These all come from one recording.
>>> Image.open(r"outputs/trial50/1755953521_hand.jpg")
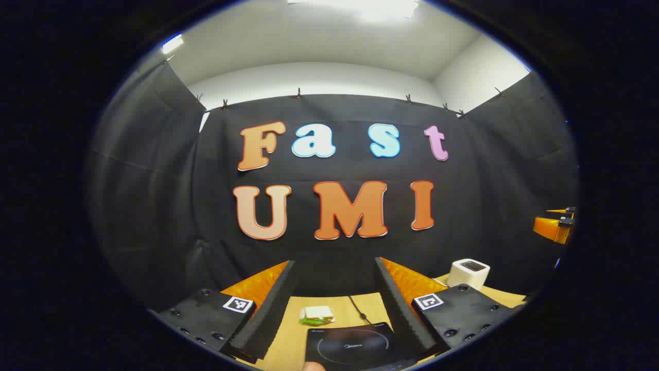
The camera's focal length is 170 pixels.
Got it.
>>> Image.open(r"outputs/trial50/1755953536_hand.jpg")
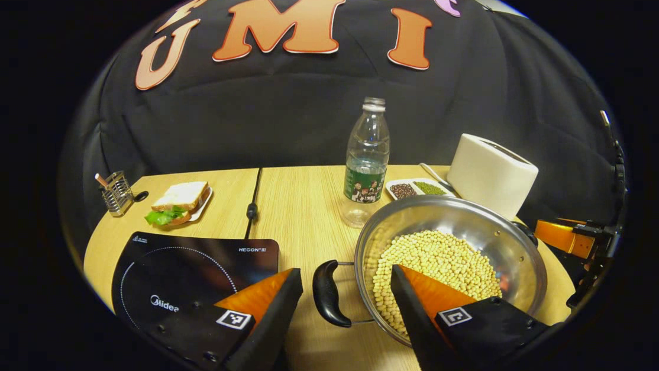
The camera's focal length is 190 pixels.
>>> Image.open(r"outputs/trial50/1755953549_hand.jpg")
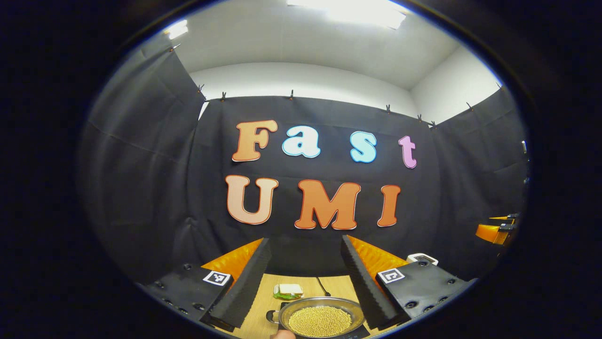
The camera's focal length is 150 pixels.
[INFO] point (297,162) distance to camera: 83.8 cm
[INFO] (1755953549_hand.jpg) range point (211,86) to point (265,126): 154.4 cm
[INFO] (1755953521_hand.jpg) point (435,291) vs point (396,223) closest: point (435,291)
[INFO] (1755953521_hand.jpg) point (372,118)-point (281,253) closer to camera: point (281,253)
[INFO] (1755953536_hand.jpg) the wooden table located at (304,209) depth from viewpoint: 34.5 cm
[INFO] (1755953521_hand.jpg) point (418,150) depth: 82.6 cm
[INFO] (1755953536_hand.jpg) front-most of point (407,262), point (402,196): point (407,262)
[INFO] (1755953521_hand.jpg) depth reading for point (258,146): 82.7 cm
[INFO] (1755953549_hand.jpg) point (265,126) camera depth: 91.0 cm
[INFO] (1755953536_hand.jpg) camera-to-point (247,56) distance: 35.0 cm
